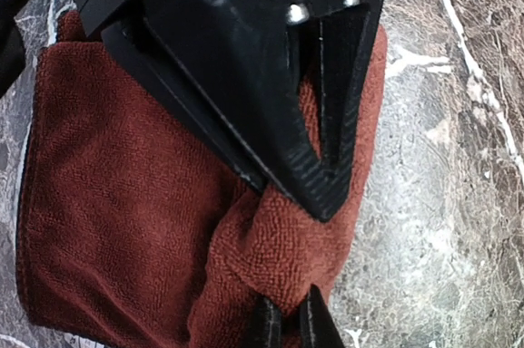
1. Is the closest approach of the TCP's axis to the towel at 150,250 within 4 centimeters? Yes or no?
No
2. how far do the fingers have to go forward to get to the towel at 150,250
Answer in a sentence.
The towel at 150,250 lies ahead of the gripper tips, along the gripper axis, by 22 millimeters.
